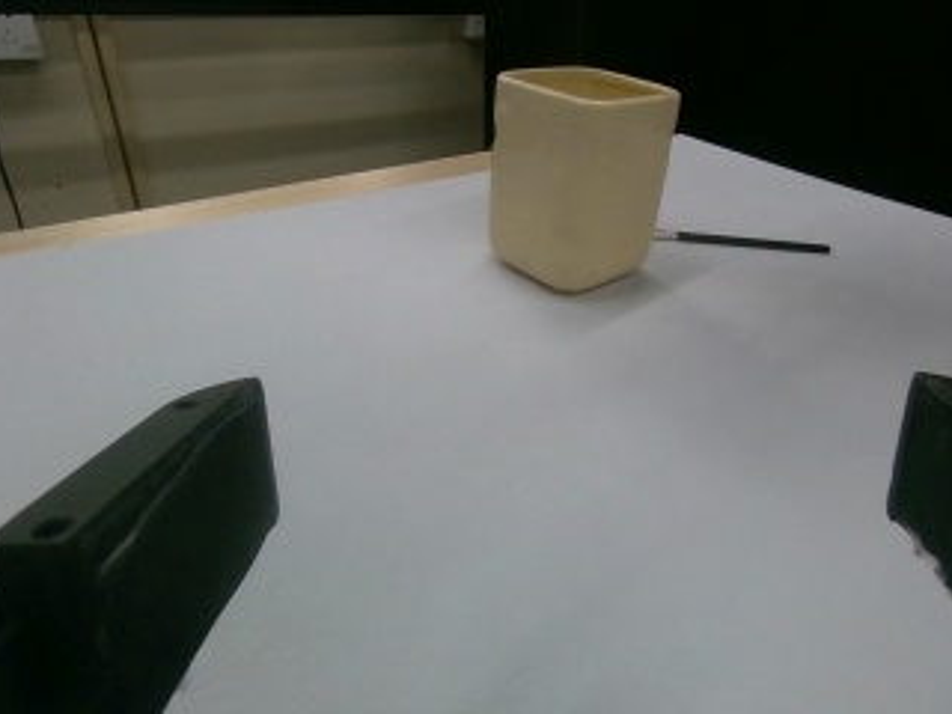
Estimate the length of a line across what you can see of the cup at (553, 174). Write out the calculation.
Physical size ≈ 9.6 cm
Edge pixels: (491, 163), (657, 194)
Size in the image = √((657 − 491)² + (194 − 163)²) = 169 px
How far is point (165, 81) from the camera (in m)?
1.30
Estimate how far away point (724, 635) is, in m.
0.20
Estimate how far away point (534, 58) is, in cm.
135.4
